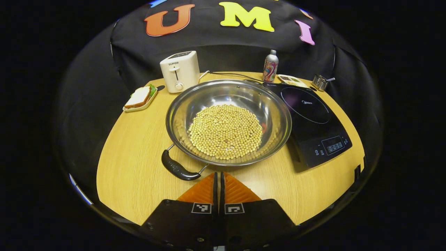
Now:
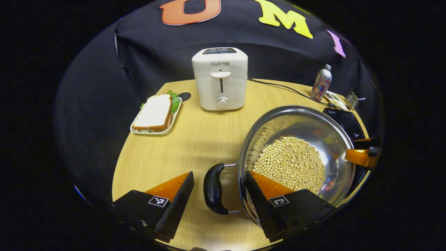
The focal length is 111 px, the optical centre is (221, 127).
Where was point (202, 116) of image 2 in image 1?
[168, 97]
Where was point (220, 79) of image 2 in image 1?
[175, 72]
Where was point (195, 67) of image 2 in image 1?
[162, 67]
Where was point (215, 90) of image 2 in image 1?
[174, 79]
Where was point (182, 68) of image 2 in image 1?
hidden
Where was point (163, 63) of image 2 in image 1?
[148, 66]
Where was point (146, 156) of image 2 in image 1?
[130, 122]
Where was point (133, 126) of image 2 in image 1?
[125, 106]
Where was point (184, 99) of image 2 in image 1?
[160, 89]
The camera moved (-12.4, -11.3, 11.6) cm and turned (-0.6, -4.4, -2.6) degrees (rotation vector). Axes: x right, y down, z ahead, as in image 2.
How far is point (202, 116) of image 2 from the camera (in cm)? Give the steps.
Same point in image 1: (168, 97)
Lens distortion: too large to triangulate
Estimated depth ~ 28.3 cm
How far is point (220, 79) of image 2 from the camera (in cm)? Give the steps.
Same point in image 1: (175, 72)
Lens distortion: too large to triangulate
Estimated depth ~ 21.2 cm
